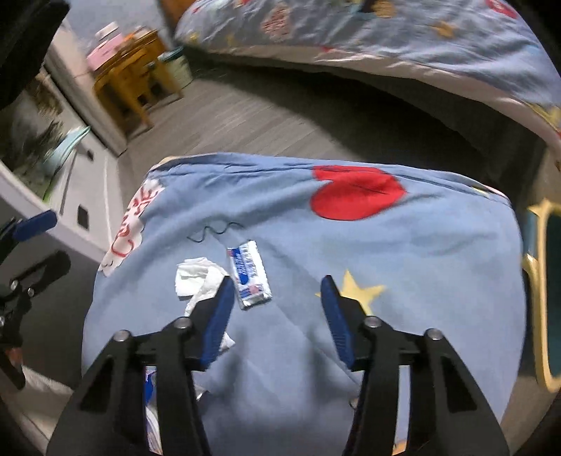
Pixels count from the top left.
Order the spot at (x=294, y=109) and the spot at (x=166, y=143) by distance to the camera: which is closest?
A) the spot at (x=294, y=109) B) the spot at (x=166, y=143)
A)
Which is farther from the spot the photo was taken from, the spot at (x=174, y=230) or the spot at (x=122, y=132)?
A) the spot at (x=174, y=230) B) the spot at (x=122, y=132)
B)
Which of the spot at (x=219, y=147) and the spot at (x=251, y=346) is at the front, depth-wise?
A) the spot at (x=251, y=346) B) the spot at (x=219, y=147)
A)
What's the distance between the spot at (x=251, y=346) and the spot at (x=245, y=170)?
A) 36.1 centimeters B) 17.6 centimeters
B)
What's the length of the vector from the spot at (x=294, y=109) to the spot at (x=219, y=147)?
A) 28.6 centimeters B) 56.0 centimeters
A)
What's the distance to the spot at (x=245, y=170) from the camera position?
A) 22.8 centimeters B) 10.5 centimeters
A)
